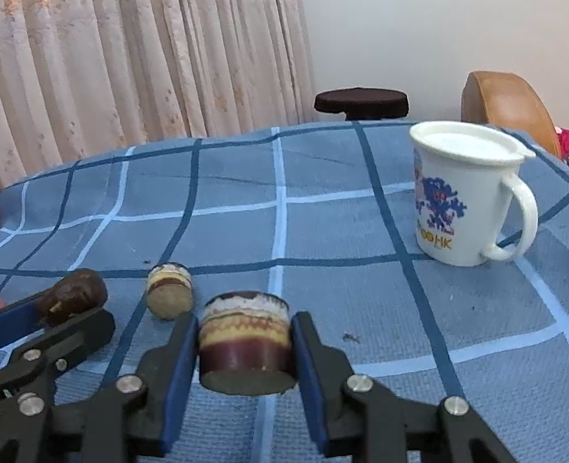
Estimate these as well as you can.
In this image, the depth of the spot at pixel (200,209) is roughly 35.5 centimeters.
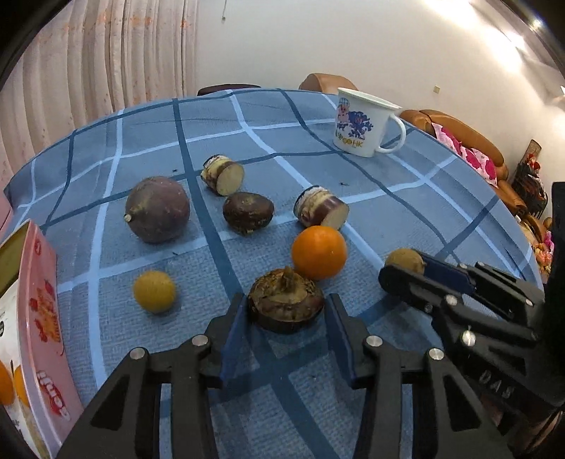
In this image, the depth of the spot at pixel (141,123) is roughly 25.6 centimeters.
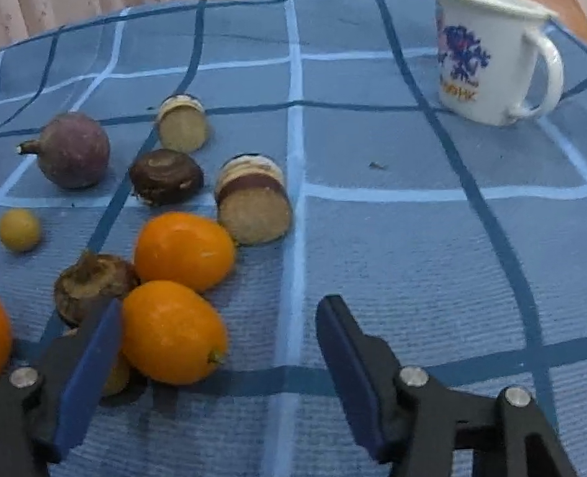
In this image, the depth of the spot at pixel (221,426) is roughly 11.6 centimeters.
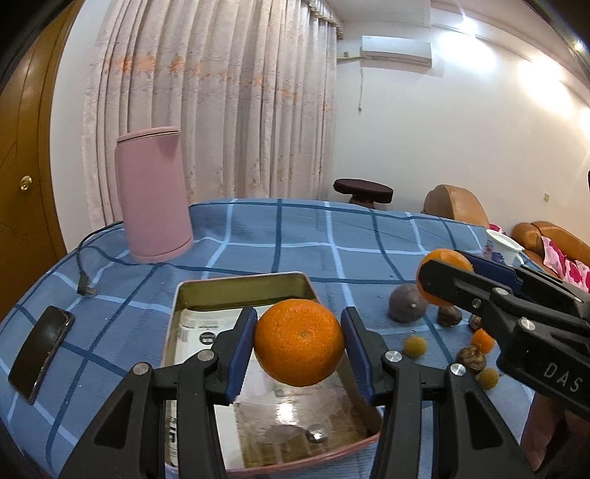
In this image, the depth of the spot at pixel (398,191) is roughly 237.9 centimeters.
